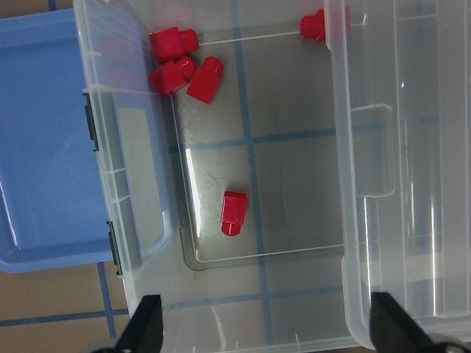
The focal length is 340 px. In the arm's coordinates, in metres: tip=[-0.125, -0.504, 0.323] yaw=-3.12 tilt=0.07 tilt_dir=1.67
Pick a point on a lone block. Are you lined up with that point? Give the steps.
Lone block: at (233, 213)
Spot straight below the gripper: (245, 177)
Offset right in the image ≈ -0.016 m
Offset up in the image ≈ -0.042 m
Image right, in the arm's axes = (cos(yaw), sin(yaw)) = (cos(-3.12), sin(-3.12)) = (-1.000, -0.022)
Image up, in the arm's axes = (-sin(yaw), cos(yaw)) = (0.022, -1.000)
Move = offset right × image right + offset up × image up = -0.016 × (-1.000, -0.022) + (-0.042) × (0.022, -1.000) = (0.015, 0.042) m
New position = tip + move = (-0.125, -0.504) + (0.015, 0.042) = (-0.110, -0.462) m
Length of the move = √(0.015² + 0.042²) = 0.045 m
Lined up (within 0.02 m)? 0.045 ≥ 0.02, so no
